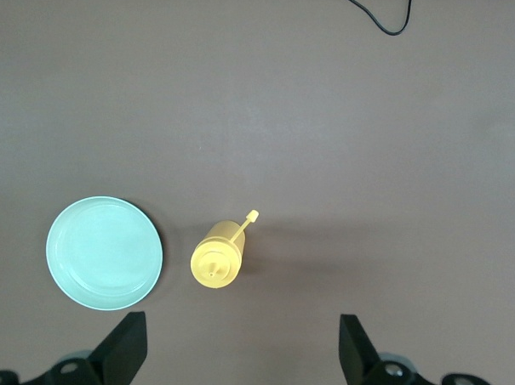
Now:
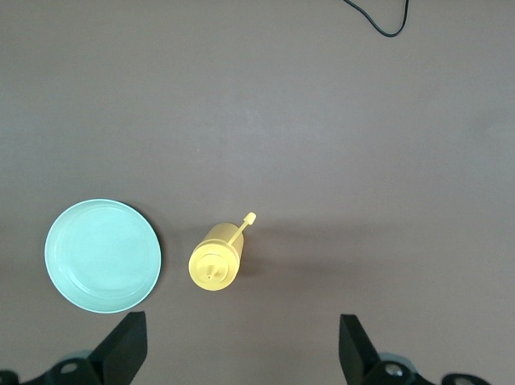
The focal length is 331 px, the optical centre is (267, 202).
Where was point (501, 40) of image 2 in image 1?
[504, 39]
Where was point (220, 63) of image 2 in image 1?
[222, 60]
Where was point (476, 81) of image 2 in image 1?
[478, 80]
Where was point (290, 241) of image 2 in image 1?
[292, 240]
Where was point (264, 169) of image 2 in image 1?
[266, 167]
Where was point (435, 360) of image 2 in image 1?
[435, 359]
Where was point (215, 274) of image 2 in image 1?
[217, 272]
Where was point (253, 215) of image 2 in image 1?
[255, 213]
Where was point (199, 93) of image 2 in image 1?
[201, 91]
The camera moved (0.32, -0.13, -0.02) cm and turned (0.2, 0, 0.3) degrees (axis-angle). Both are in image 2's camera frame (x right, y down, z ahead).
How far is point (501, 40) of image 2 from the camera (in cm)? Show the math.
Same point in image 1: (504, 39)
Lens distortion: small
Corrected for the turn = (504, 39) rotated by (-0.2, 0, -0.3) degrees = (503, 39)
Parallax in x = 503 - 501 = 2 px, too small to triangulate
Depth ≈ 54.2 cm
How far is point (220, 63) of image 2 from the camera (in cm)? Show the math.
Same point in image 1: (222, 60)
Lens distortion: small
Corrected for the turn = (222, 60) rotated by (-0.2, 0, -0.3) degrees = (221, 62)
Parallax in x = 221 - 220 = 1 px, too small to triangulate
Depth ≈ 54.9 cm
